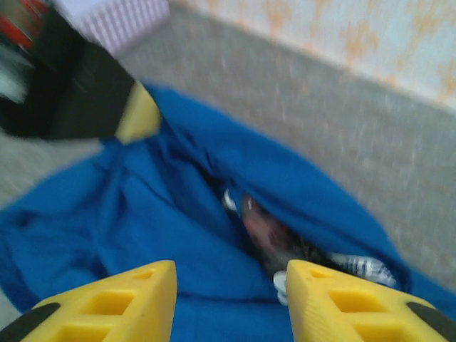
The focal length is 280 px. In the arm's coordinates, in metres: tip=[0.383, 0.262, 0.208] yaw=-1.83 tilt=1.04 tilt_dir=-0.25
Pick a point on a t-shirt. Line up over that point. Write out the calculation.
T-shirt: at (214, 214)
Going straight down, the gripper lands at: (236, 316)
Error right in the picture ≈ -0.016 m
Error up in the picture ≈ 0.069 m
Picture right, in the arm's axes = (cos(yaw), sin(yaw)) = (cos(-1.83), sin(-1.83)) = (-0.256, -0.967)
Picture up, in the arm's axes = (-sin(yaw), cos(yaw)) = (0.967, -0.256)
Move = error right * picture right + error up * picture up = -0.016 * (-0.256, -0.967) + 0.069 * (0.967, -0.256) = (0.071, -0.002) m
New position = tip + move = (0.383, 0.262) + (0.071, -0.002) = (0.454, 0.260) m
Length of the move = sqrt(0.071^2 + (-0.002)^2) = 0.071 m
Lined up already (within 0.02 m)? 0.071 >= 0.02, so no
